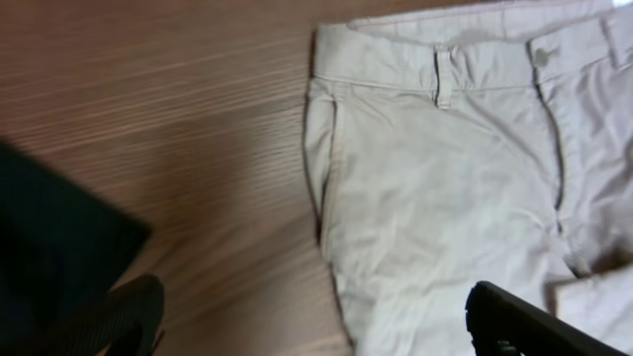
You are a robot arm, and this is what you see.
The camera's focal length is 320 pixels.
Side of the black garment at (71, 241) the gripper is on (as seen in the image): right
Taking the light beige khaki shorts at (469, 123) as reference, the black garment at (71, 241) appears on the left side in the photo.
The light beige khaki shorts at (469, 123) is the target; the vertical direction the black garment at (71, 241) needs to travel in the image is up.
